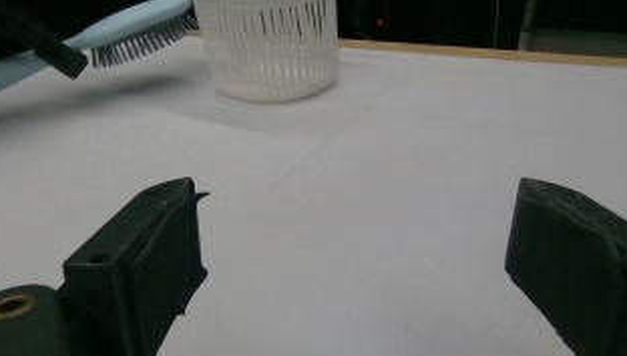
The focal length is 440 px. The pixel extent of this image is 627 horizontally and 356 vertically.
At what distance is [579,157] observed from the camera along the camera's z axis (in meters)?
0.270

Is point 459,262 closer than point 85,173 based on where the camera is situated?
Yes

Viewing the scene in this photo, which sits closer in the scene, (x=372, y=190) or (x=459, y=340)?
(x=459, y=340)

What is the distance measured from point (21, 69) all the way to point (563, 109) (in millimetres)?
464

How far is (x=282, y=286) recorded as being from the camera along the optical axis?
0.667 feet

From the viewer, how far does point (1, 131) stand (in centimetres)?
40.5

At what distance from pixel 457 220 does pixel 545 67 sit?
0.850ft

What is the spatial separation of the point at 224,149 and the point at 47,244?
0.428 feet

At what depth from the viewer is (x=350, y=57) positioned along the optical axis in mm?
490

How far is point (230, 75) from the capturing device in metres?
0.395

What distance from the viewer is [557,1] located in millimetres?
1485

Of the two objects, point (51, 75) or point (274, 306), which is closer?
point (274, 306)

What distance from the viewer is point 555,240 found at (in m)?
0.085

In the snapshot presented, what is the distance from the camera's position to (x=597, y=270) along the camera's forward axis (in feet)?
0.245

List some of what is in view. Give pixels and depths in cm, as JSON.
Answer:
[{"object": "hairbrush", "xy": [109, 37], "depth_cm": 41.2}, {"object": "basket", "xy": [274, 33], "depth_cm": 35.5}]

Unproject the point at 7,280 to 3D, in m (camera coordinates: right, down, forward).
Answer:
(-0.161, 0.054, 0.227)

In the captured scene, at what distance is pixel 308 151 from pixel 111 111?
0.224 meters

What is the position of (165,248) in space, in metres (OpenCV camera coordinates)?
(-0.026, 0.013, 0.077)
